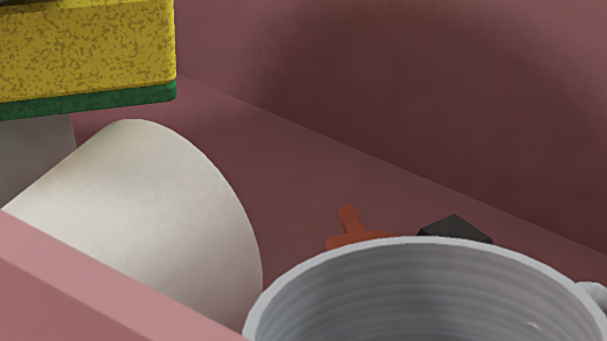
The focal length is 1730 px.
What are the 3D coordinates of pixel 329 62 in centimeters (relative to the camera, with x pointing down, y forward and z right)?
(-4.2, 67.2, 1.0)

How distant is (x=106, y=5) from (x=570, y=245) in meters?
0.197

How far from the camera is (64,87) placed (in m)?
0.546

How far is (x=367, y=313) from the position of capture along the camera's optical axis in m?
0.449

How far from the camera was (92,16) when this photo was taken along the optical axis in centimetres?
53.8

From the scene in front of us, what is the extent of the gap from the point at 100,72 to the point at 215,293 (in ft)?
0.263

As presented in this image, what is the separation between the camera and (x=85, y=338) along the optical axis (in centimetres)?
32.4

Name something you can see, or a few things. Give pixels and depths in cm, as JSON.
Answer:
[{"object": "sponge", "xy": [1, 56], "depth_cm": 53.6}]

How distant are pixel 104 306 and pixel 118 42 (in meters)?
0.236

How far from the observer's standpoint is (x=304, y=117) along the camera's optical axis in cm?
69.5

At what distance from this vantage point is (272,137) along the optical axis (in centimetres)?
69.1

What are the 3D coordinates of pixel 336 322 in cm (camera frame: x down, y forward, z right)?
(3.9, 44.6, 0.9)

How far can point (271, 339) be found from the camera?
0.426 metres

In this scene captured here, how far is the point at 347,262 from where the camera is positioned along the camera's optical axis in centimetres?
43.8
